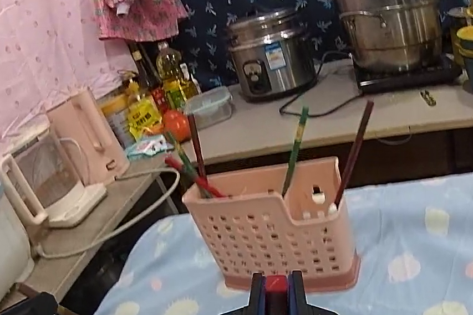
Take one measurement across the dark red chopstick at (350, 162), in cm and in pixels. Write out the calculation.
Physical size ≈ 12.0 cm
Edge pixels: (336, 205), (372, 100)
Size in pixels = √((372 − 336)² + (205 − 100)²) = 111 px
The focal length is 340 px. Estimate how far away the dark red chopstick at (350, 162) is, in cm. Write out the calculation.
Distance from the camera = focal length × physical size ÷ size in pixels = 340 × 12.0 ÷ 111 = 36.8 cm
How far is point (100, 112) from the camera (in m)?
0.713
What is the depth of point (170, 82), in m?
1.084
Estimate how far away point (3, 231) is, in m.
0.477
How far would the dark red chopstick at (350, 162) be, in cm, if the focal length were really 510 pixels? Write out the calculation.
Distance from the camera = focal length × physical size ÷ size in pixels = 510 × 12.0 ÷ 111 = 55.1 cm
